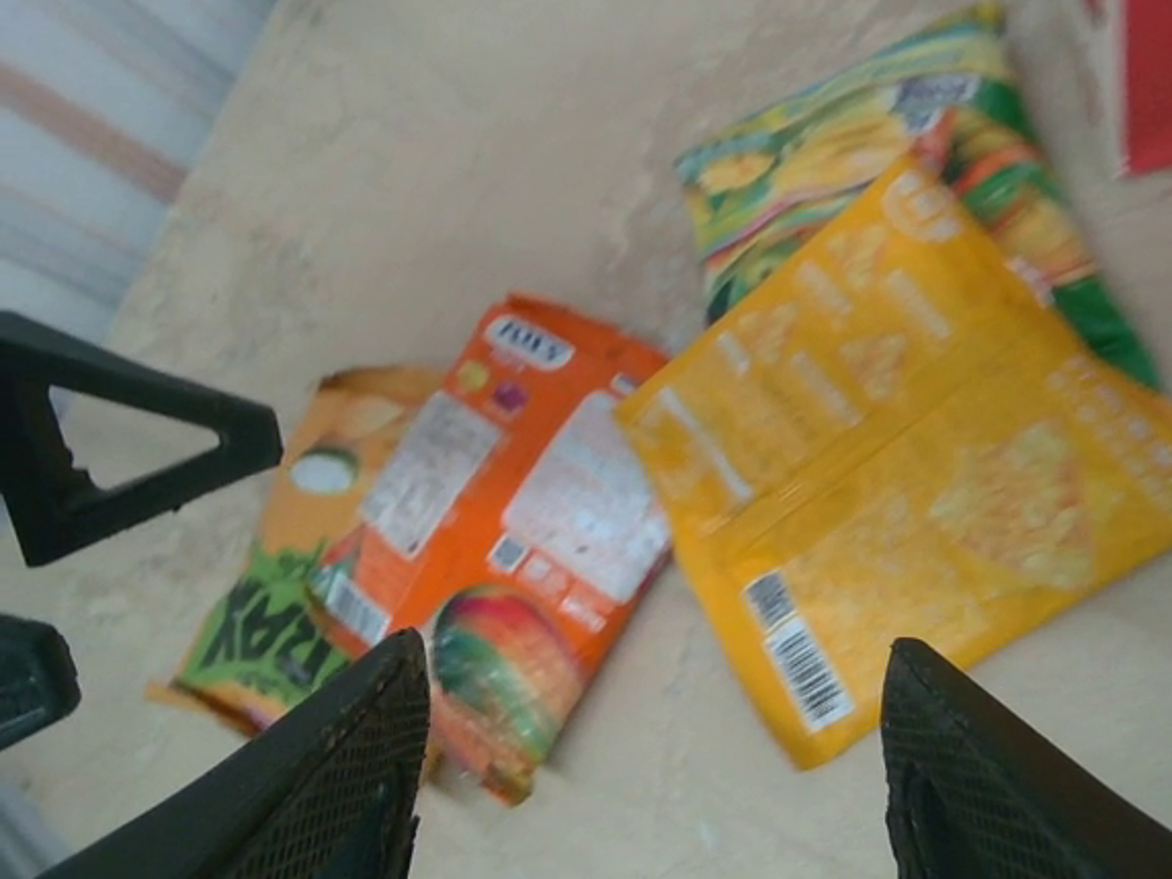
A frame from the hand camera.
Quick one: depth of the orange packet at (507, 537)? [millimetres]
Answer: 294 mm
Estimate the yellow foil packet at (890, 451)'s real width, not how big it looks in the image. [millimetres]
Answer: 139 mm
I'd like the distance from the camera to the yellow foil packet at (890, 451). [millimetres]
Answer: 239 mm
